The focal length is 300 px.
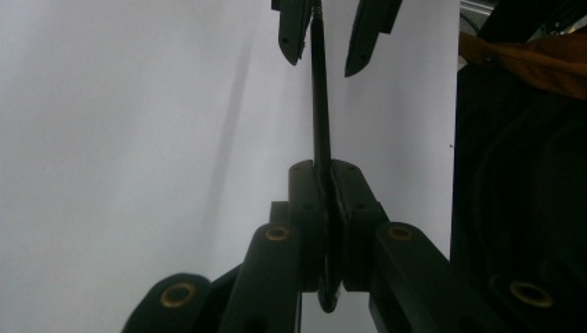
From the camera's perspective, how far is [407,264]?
0.200 ft

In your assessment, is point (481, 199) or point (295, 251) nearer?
point (295, 251)

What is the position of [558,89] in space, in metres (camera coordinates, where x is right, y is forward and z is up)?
(0.220, 0.246, 0.063)

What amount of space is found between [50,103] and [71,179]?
0.151ft

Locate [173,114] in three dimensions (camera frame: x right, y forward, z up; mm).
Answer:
(-68, 169, 29)

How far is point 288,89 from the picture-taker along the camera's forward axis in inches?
7.27

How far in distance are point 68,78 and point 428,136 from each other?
0.705 feet

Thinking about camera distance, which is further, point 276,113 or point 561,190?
point 561,190

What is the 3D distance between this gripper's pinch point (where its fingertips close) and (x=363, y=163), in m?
0.072

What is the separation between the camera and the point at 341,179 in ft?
0.318

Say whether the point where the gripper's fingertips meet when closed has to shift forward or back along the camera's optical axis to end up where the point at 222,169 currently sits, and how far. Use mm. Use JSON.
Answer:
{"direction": "forward", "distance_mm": 52}

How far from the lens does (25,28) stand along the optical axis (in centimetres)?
17.2

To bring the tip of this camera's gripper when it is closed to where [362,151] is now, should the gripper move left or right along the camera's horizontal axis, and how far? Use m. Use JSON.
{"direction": "right", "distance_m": 0.031}

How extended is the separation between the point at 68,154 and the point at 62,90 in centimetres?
3.8

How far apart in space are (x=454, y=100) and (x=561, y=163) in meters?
0.102

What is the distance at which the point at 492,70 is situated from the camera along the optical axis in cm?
28.6

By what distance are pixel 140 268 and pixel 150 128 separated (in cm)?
7.4

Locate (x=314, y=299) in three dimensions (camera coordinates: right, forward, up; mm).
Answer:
(11, 150, -67)

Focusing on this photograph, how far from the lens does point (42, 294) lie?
135 millimetres

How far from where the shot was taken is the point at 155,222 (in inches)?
5.95

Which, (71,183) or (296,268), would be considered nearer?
(296,268)

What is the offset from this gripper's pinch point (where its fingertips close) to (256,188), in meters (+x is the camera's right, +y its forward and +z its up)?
(-0.030, 0.051, -0.005)

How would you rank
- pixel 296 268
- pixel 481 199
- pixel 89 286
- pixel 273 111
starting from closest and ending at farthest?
pixel 296 268, pixel 89 286, pixel 273 111, pixel 481 199

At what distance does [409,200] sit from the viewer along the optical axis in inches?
6.85

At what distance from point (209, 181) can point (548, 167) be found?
246 millimetres

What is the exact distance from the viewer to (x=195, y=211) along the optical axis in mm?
156

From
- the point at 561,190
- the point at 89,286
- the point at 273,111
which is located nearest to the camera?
the point at 89,286
